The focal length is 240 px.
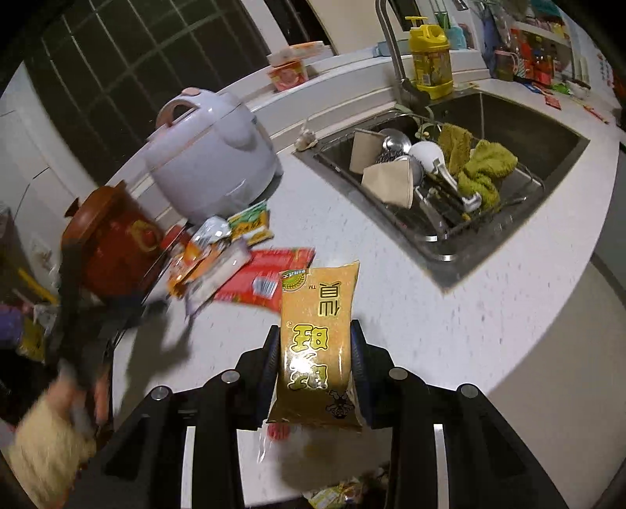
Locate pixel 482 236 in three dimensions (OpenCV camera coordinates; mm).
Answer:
(179, -37, 211)

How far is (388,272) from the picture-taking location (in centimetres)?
23.1

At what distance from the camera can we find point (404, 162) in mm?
362

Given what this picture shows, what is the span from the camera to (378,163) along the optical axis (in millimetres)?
412

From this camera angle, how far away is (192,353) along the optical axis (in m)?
0.261

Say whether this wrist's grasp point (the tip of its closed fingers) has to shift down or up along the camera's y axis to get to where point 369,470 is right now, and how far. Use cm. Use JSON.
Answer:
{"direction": "down", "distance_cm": 11.5}

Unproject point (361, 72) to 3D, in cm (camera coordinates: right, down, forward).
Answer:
(11.8, -49.9, 44.5)

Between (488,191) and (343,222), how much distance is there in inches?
9.21

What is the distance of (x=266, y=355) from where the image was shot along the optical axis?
93 millimetres

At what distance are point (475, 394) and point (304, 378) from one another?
0.236 ft

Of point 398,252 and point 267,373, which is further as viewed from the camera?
point 398,252

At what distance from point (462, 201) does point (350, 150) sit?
0.831 ft

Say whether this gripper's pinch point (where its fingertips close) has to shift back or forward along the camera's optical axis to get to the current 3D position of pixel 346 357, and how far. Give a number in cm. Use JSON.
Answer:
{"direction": "back", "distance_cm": 2.6}

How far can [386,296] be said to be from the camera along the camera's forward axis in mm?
217

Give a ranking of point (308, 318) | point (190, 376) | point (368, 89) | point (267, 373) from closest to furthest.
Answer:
1. point (267, 373)
2. point (308, 318)
3. point (190, 376)
4. point (368, 89)

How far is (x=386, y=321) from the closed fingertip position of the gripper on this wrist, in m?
0.097

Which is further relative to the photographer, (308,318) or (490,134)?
(490,134)

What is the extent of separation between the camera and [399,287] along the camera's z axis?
0.713 ft

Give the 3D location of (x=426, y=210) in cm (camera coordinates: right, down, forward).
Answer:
(13.9, -7.5, 27.1)

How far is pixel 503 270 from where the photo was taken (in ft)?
0.595

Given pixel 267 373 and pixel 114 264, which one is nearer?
pixel 267 373

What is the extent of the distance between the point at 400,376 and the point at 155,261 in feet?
1.476

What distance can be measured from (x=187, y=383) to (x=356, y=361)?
245 millimetres

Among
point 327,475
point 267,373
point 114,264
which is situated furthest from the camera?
point 114,264

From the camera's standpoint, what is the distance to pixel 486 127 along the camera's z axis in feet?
1.662

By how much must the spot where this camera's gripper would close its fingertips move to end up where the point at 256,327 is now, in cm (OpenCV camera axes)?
(-6.4, 2.4, 12.1)

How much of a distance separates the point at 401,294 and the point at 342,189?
19.4cm
